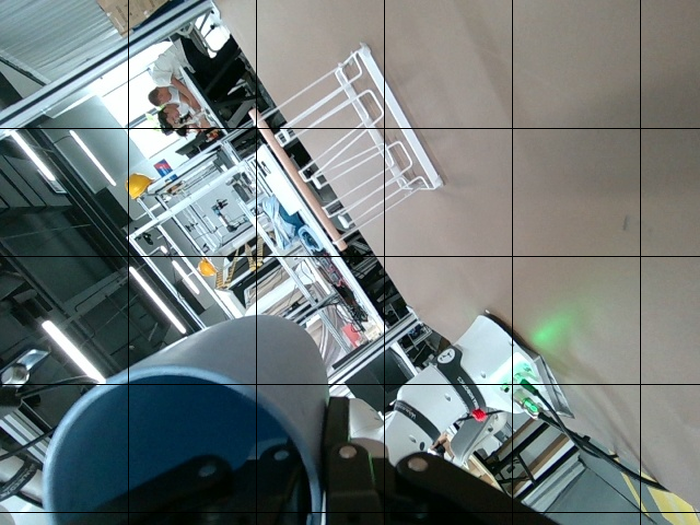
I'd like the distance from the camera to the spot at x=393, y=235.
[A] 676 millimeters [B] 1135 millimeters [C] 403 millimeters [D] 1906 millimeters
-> [B]
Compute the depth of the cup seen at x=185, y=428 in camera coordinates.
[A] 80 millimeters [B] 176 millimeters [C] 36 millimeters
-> [B]
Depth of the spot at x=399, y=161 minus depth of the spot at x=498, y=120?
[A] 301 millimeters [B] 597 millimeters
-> [A]
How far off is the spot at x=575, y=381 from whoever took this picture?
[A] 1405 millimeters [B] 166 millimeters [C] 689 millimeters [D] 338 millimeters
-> [C]
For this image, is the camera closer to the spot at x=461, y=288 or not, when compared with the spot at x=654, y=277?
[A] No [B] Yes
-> [A]
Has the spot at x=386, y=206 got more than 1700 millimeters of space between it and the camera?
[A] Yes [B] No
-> [B]
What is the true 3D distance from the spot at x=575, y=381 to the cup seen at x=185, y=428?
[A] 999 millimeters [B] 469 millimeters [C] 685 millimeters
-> [C]
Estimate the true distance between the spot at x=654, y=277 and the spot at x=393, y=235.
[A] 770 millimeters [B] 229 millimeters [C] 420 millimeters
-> [A]
